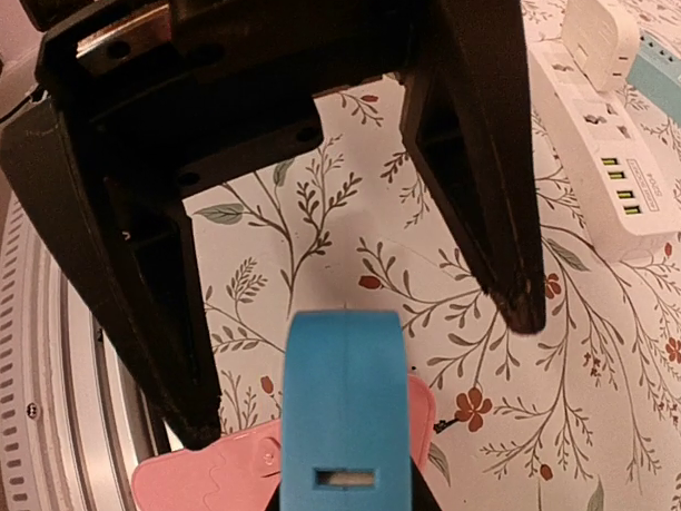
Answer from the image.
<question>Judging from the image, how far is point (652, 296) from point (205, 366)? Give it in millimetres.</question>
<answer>about 219 millimetres</answer>
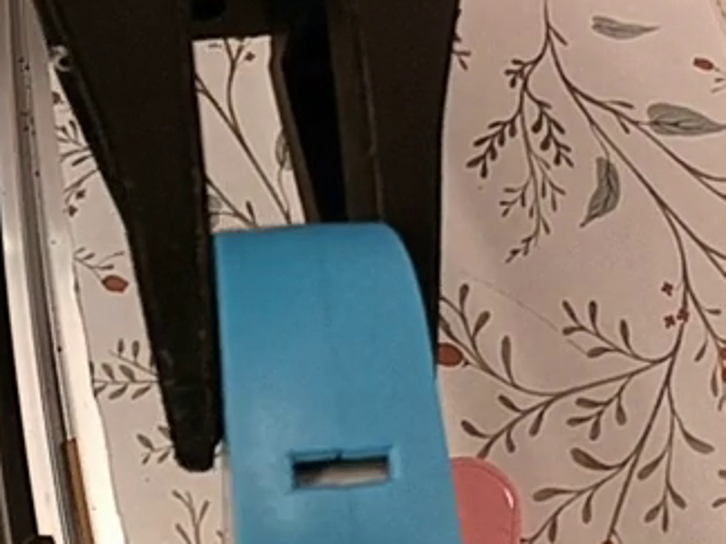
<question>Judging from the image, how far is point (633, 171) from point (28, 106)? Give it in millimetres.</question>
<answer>about 222 millimetres</answer>
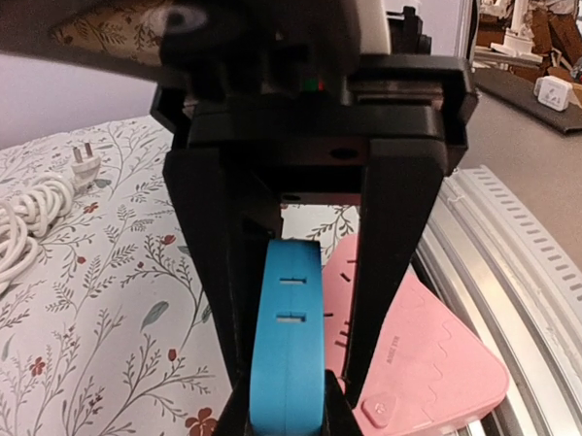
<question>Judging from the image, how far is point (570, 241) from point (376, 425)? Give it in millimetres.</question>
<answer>about 256 millimetres</answer>
